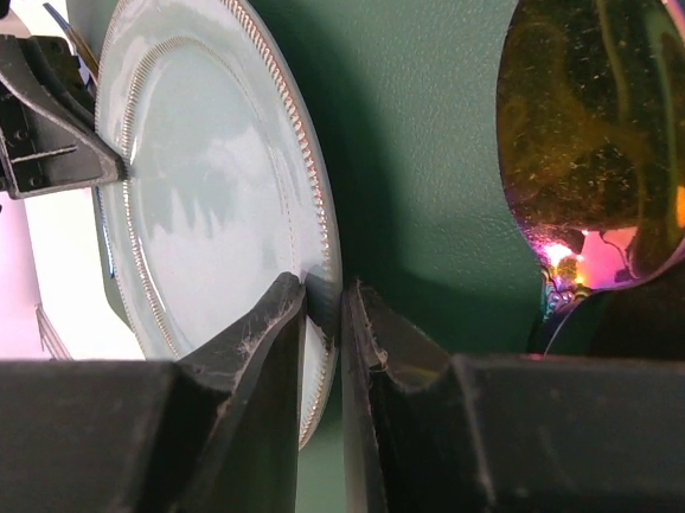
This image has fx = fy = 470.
* **the plate at <221, 207> along-axis offset from the jaw tips:** 61mm
* **hand lateral shift for the iridescent spoon at <591, 83>:** Right by 51mm
* **the plate at <221, 207> sideways correction:** Left by 48mm
